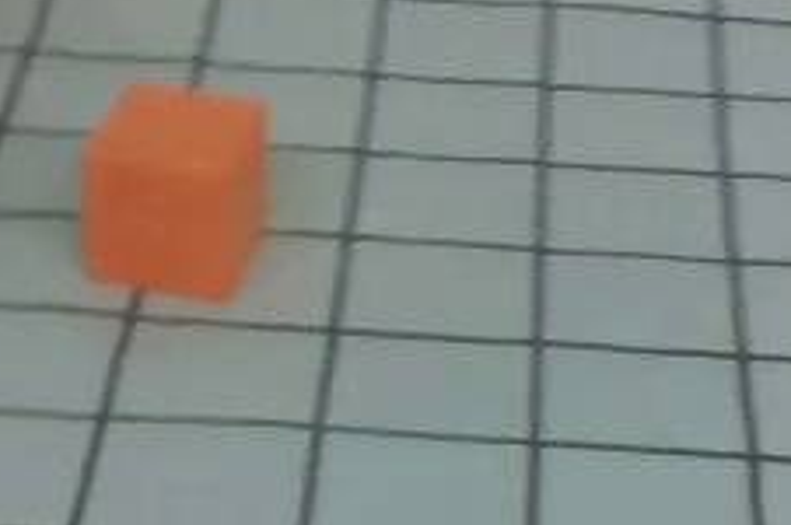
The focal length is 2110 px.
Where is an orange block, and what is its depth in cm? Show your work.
Pixel: (173, 159)
Opposite edges: (157, 287), (190, 91)
Size in the image = sqrt((190 - 157)**2 + (287 - 91)**2) = 199 px
Physical size ~ 4.7 cm
Depth = focal length * physical size / size in the image = 2110 * 4.7 / 199 = 49.8 cm
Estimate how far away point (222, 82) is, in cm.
56.2
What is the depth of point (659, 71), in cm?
57.5
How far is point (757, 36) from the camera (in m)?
0.59
